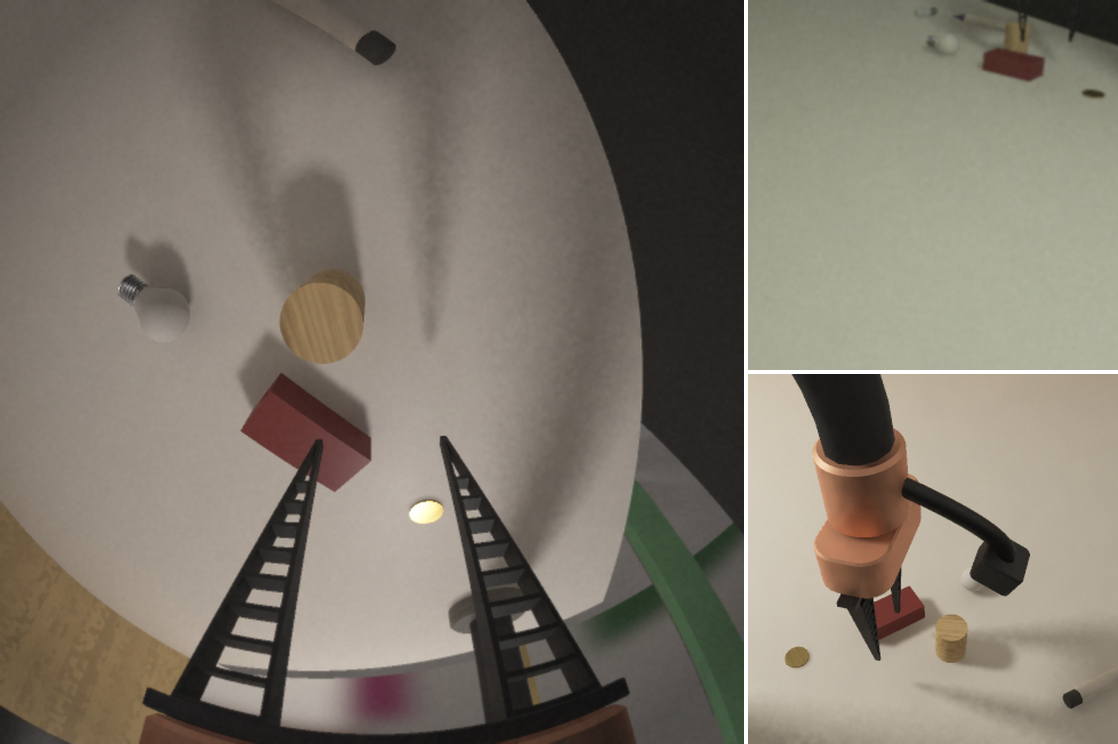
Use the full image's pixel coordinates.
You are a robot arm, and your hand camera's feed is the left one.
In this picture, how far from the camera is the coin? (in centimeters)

roughly 21.1 centimetres

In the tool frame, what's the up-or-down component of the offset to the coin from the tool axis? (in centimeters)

8.6 centimetres down

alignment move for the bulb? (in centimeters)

10.5 centimetres left, then 6.3 centimetres up

